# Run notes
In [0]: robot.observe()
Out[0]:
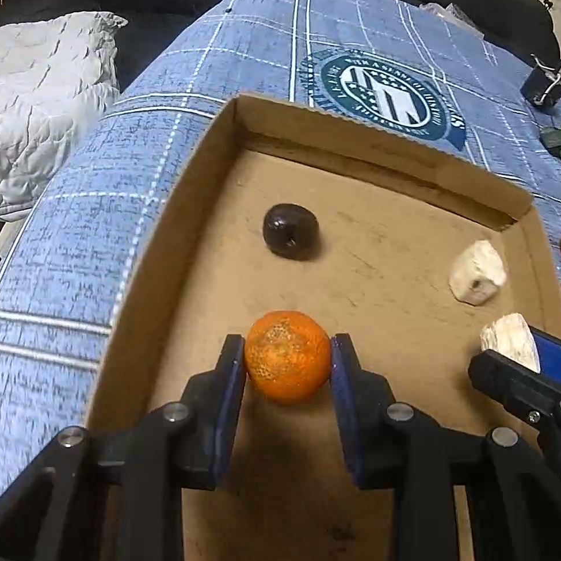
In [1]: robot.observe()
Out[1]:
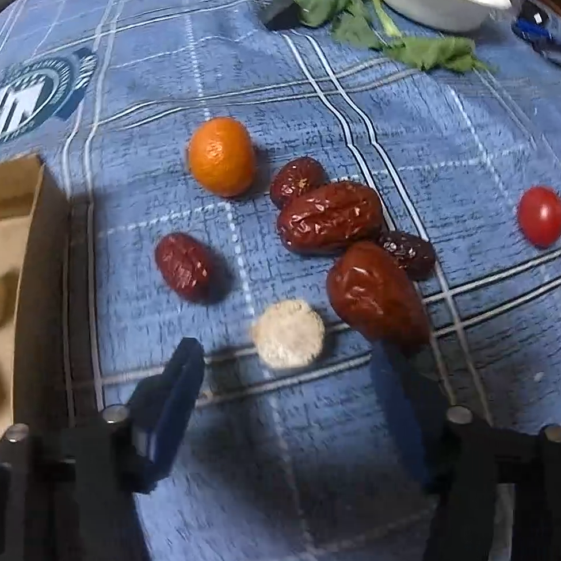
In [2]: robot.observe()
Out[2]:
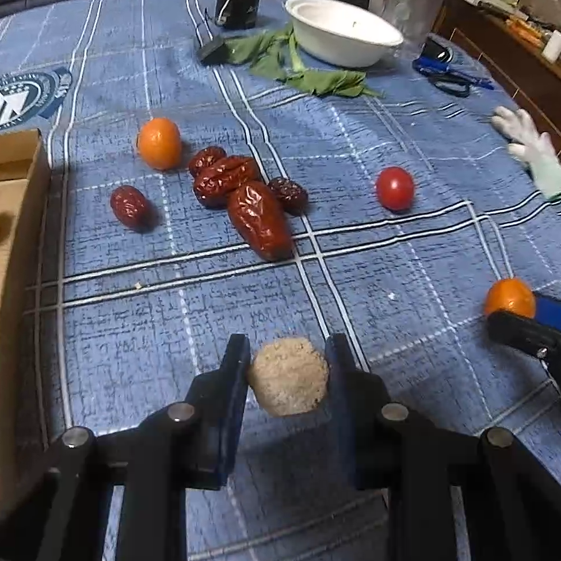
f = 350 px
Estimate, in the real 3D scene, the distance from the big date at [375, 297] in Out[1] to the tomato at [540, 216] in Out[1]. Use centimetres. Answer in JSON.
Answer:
{"value_cm": 10.6}
